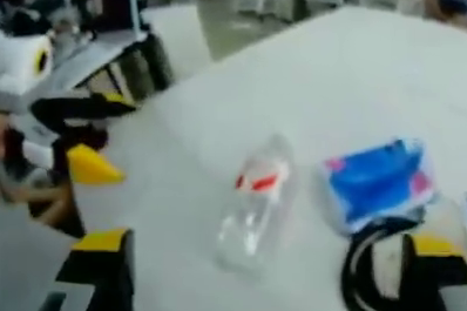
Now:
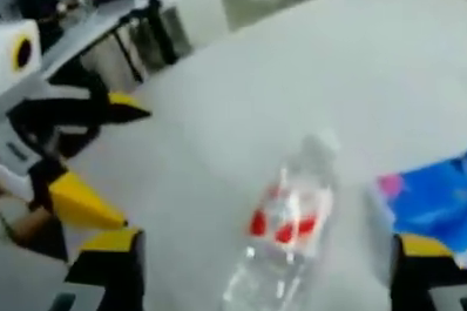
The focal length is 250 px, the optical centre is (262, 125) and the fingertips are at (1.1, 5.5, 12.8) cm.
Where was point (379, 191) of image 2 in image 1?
[326, 169]
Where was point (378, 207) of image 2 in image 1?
[325, 179]
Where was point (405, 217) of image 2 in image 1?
[345, 185]
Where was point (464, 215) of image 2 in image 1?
[391, 182]
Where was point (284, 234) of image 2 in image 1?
[257, 199]
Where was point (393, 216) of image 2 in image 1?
[336, 184]
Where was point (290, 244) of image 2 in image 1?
[262, 205]
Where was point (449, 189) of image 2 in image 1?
[381, 165]
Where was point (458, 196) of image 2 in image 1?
[386, 169]
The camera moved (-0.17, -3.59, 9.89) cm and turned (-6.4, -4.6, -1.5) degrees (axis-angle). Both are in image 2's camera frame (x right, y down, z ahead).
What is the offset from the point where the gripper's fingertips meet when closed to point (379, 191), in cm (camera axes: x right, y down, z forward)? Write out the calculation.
Same point in image 1: (326, 169)
Lens distortion: too large to triangulate
Depth ≈ 19.2 cm
Right of the camera ≈ 10.0 cm
Down from the camera ≈ 5.7 cm
Offset = (right, down, depth) - fingertips = (10.0, 5.7, 19.2) - (1.1, 5.5, 12.8) = (8.9, 0.2, 6.4) cm
If I closed now, would that point be between the fingertips? no
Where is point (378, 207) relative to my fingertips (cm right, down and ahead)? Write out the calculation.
Same point in image 1: (325, 179)
Lens distortion: too large to triangulate
Depth ≈ 18.5 cm
Right of the camera ≈ 9.6 cm
Down from the camera ≈ 6.8 cm
Offset = (right, down, depth) - fingertips = (9.6, 6.8, 18.5) - (1.1, 5.5, 12.8) = (8.5, 1.3, 5.7) cm
If I closed now, would that point be between the fingertips? no
